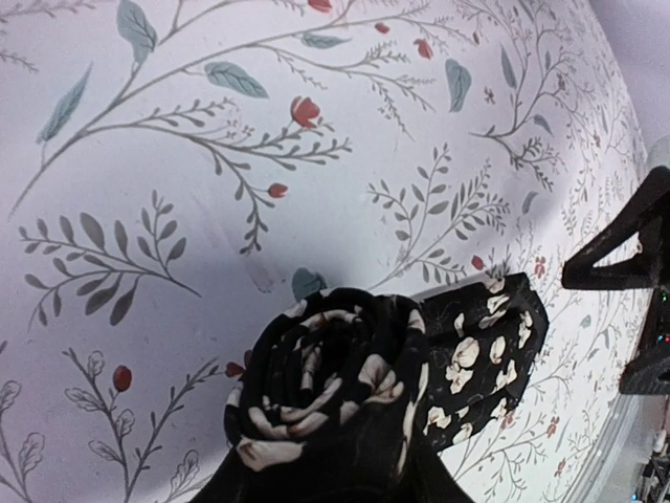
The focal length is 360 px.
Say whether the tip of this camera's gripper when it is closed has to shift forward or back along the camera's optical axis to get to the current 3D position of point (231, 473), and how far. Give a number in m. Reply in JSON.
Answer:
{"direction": "back", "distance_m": 0.032}

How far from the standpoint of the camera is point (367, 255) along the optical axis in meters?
0.128

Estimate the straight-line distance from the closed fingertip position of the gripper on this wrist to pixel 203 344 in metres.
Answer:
0.045

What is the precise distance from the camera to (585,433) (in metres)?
0.238

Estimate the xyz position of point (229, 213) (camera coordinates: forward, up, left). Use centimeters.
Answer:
(10.5, 1.0, 3.1)

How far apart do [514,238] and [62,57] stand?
0.212 meters

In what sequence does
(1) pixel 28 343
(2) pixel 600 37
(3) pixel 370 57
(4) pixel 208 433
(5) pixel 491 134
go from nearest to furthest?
1. (1) pixel 28 343
2. (4) pixel 208 433
3. (3) pixel 370 57
4. (5) pixel 491 134
5. (2) pixel 600 37

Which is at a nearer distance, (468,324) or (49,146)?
(49,146)

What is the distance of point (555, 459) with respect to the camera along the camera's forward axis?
208mm

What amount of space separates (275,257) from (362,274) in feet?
0.108

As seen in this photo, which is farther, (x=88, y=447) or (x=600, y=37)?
(x=600, y=37)

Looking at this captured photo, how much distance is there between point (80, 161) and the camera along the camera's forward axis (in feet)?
0.273

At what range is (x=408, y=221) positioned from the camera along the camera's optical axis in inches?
5.42

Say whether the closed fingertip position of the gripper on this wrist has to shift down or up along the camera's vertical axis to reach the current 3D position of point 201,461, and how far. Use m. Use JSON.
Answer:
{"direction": "down", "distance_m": 0.017}

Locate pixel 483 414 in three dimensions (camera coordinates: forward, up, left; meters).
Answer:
(0.147, -0.080, -0.072)

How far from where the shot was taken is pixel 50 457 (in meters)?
0.072

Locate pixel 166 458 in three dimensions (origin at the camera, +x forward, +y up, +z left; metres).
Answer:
(0.090, -0.066, 0.051)

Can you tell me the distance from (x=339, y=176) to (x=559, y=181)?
6.87 inches

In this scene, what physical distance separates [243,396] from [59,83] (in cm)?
10.5

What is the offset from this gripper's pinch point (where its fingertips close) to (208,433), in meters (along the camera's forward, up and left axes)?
(0.004, -0.007, 0.039)

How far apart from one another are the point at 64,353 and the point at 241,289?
0.058m

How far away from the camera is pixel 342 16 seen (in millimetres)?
128

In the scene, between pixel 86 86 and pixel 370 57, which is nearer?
pixel 86 86

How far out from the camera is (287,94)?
0.377ft

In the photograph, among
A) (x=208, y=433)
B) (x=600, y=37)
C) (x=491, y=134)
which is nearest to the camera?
(x=208, y=433)

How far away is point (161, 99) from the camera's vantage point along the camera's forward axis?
0.311 ft

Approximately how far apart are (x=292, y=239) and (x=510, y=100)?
160 mm
